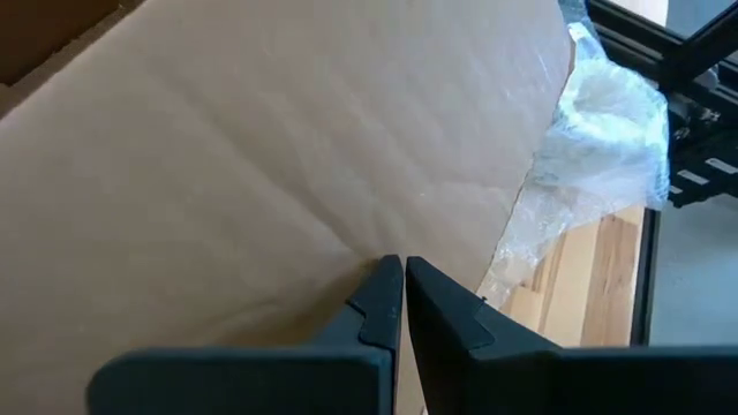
camera-to-surface at (375, 144) distance	10.8 cm
distance to the surface at (695, 253) minus distance to the surface at (434, 334)	131.7 cm
closer one (the surface at (683, 216), the surface at (629, 148))	the surface at (629, 148)
measured depth of the surface at (712, 53)	42.6 cm
measured depth of the surface at (695, 304)	131.8 cm
3D dist the surface at (695, 304) to the surface at (712, 53)	128.3 cm
the surface at (683, 216) distance from the surface at (629, 148)	151.8 cm
